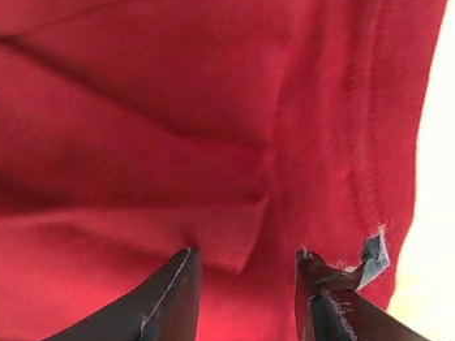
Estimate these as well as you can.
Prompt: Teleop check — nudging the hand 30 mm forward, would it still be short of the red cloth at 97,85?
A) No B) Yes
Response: B

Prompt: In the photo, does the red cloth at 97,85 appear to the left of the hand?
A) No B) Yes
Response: B

